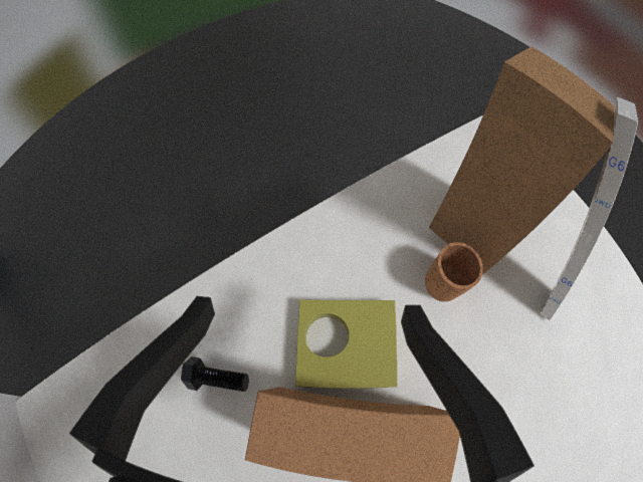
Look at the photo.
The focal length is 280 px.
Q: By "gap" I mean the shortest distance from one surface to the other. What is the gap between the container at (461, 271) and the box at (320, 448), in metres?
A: 0.11 meters
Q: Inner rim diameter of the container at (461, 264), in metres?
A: 0.04 meters
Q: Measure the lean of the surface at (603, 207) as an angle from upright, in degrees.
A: 0°
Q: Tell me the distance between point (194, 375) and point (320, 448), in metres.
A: 0.15 meters
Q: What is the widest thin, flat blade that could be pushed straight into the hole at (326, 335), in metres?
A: 0.04 meters
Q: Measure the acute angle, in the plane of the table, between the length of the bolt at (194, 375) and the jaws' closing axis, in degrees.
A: 1°
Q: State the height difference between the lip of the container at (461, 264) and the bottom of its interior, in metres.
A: 0.04 meters
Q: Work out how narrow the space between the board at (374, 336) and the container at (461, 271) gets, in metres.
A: 0.04 meters
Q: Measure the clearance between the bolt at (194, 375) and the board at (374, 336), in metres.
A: 0.05 meters
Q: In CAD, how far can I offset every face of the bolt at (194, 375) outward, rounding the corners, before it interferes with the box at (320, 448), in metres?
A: 0.03 meters
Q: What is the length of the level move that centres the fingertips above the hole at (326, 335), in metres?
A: 0.01 meters
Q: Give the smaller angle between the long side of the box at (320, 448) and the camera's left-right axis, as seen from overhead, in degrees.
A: 10°
